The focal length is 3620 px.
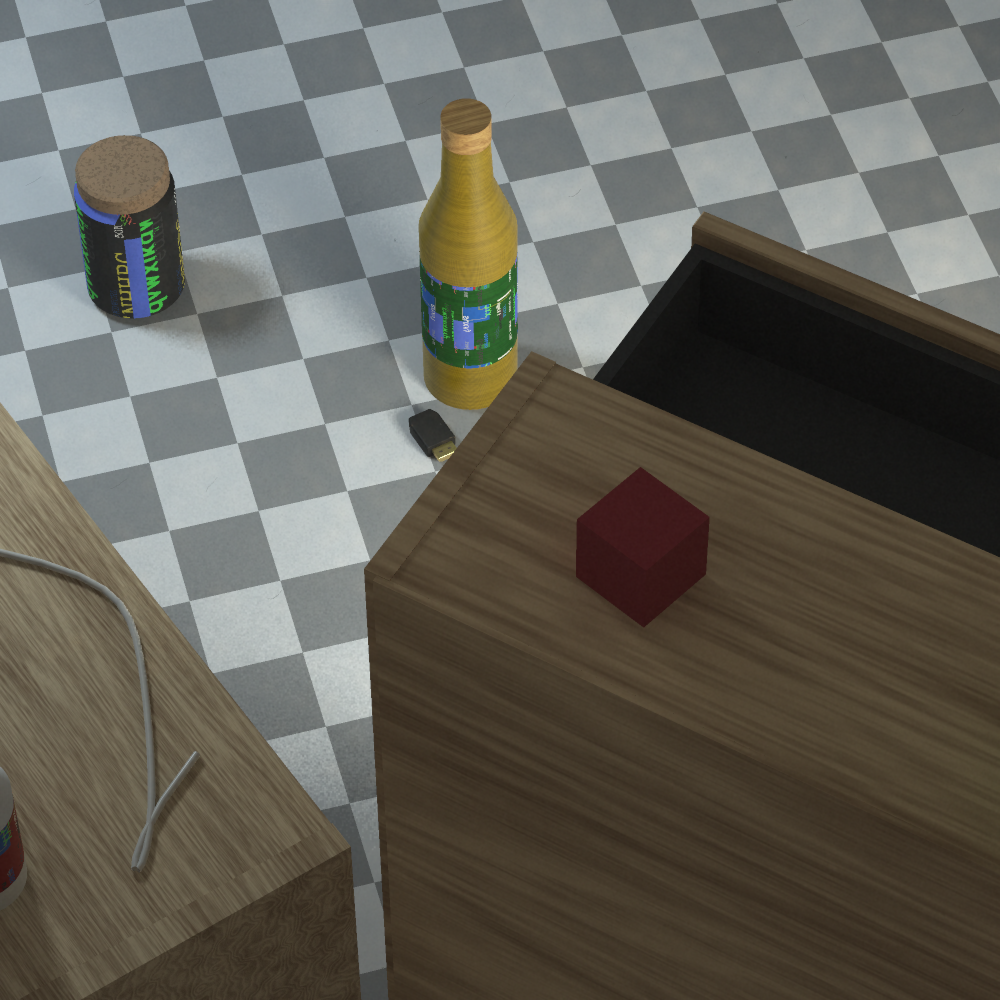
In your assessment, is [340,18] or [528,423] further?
[340,18]

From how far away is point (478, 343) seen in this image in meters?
2.24

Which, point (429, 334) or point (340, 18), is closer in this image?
point (429, 334)

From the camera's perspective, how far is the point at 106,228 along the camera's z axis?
2.27 meters

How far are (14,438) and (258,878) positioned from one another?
0.32m

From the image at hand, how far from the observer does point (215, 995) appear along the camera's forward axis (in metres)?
1.85

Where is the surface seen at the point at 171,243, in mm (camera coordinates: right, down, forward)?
(-208, -163, 2301)

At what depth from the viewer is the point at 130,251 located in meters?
2.28

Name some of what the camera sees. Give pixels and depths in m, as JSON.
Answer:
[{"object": "bottle", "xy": [468, 268], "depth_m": 2.186}, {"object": "cube", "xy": [642, 546], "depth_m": 1.608}]

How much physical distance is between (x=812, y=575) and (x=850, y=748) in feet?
0.32

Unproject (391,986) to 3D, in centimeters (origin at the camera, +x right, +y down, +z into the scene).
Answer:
(-5.8, 26.0, 193.6)

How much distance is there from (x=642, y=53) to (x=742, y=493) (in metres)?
0.86

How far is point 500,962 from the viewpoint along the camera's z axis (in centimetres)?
184.4

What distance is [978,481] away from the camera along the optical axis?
1.79 m

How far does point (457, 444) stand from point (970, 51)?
49.4cm

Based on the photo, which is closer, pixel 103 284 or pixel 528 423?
pixel 528 423

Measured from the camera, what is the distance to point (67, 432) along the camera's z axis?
7.478ft

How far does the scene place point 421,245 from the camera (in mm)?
2200
